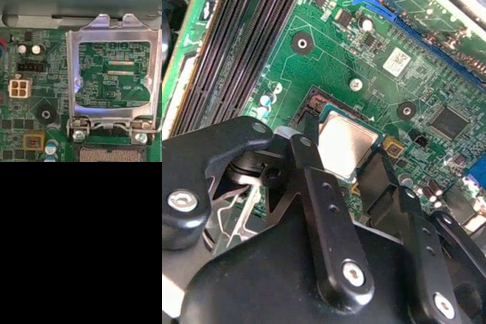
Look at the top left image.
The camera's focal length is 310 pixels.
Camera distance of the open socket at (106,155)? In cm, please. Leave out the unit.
17.6

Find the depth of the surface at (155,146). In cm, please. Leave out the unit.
17.9

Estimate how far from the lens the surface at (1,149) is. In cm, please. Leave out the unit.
18.0

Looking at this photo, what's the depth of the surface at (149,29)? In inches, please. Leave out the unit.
5.8

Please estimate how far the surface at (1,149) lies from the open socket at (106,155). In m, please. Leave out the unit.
0.061

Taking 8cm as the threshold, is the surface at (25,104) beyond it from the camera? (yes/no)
yes

